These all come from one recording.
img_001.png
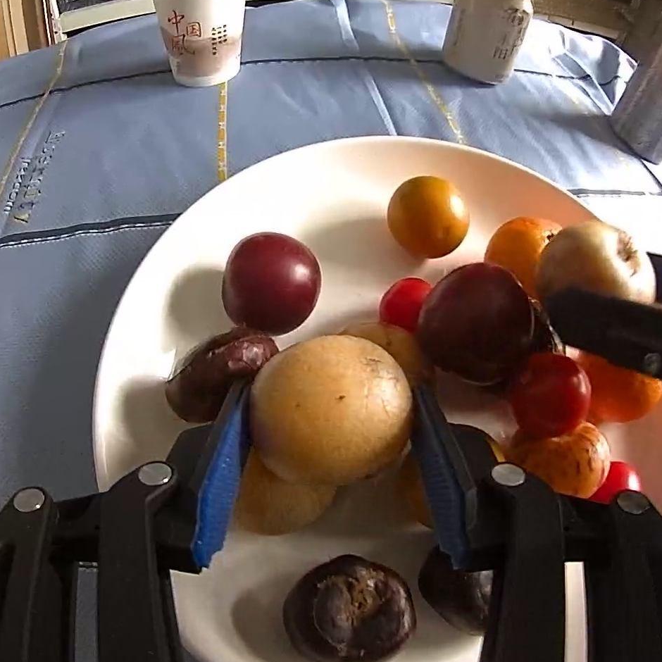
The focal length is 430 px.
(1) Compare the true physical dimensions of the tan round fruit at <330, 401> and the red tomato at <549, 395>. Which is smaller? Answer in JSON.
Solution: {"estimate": "red tomato"}
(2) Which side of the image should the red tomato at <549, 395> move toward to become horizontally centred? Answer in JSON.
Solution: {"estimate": "left"}
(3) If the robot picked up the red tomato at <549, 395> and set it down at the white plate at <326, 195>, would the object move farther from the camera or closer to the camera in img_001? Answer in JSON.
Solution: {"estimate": "farther"}
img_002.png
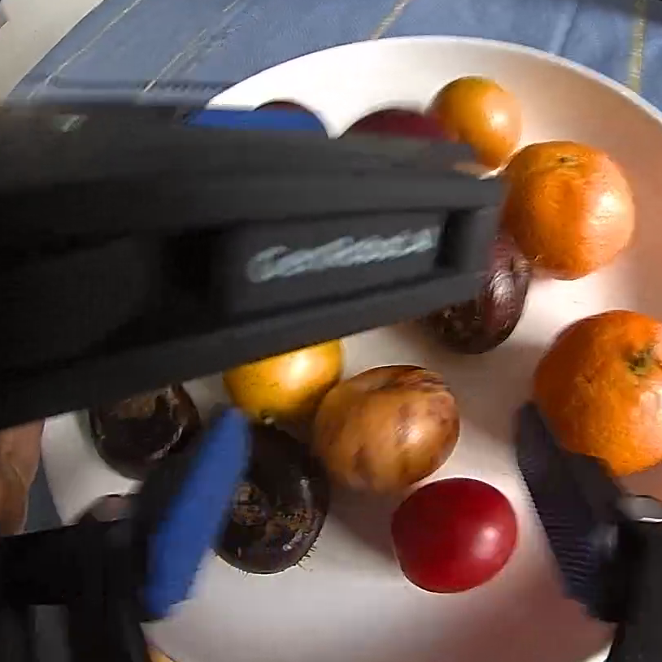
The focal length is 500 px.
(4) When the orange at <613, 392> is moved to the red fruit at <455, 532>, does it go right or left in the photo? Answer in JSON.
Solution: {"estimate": "left"}
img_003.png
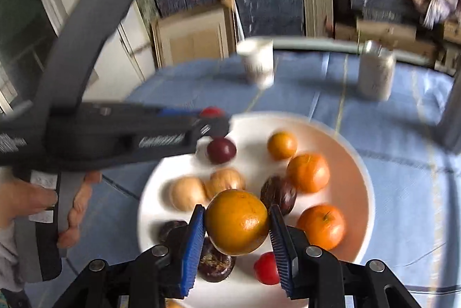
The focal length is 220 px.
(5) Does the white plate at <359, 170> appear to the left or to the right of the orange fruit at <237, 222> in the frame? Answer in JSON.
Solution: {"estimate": "right"}
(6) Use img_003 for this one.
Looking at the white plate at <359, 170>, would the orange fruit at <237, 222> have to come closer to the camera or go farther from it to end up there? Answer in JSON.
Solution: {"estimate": "farther"}
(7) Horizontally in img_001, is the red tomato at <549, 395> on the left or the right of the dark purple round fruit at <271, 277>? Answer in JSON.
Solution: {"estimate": "right"}
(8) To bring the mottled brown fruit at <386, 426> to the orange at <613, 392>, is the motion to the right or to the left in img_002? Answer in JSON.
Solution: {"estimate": "right"}
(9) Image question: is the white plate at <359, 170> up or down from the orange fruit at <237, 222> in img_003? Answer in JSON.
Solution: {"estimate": "up"}
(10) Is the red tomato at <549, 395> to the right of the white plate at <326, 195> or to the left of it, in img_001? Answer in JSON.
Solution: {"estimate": "right"}
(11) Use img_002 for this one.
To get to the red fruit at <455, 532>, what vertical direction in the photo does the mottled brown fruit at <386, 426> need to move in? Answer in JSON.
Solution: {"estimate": "down"}
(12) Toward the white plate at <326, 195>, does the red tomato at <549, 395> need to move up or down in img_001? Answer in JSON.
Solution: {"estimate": "up"}
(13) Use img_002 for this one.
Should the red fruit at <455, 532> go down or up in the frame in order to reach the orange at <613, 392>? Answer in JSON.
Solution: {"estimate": "up"}
